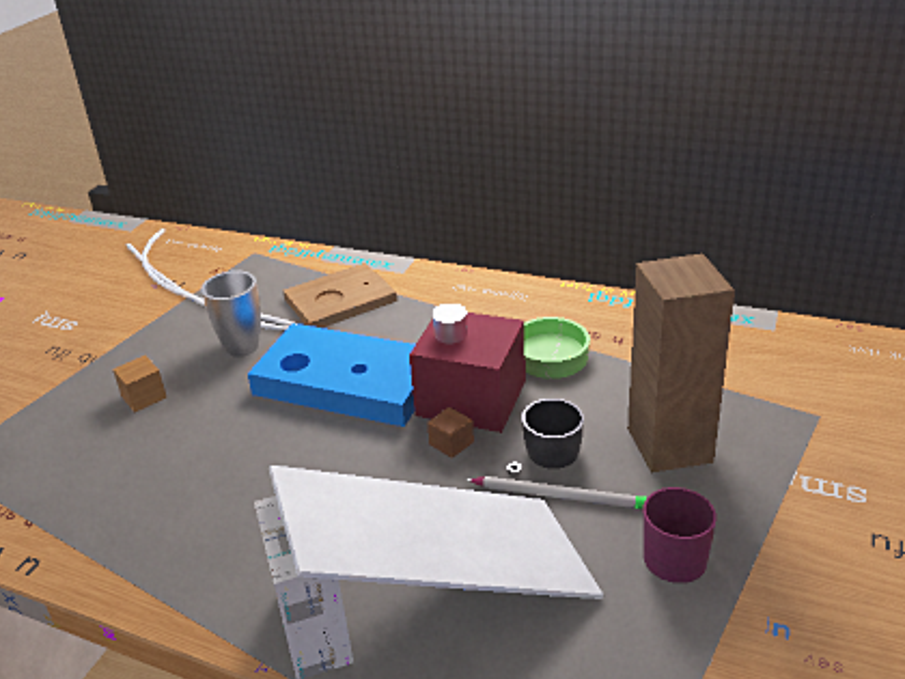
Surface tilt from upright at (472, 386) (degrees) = 0
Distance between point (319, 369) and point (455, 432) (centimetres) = 15.0
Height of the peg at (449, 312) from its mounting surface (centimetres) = 2.1
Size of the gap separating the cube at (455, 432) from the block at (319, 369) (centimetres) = 3.2
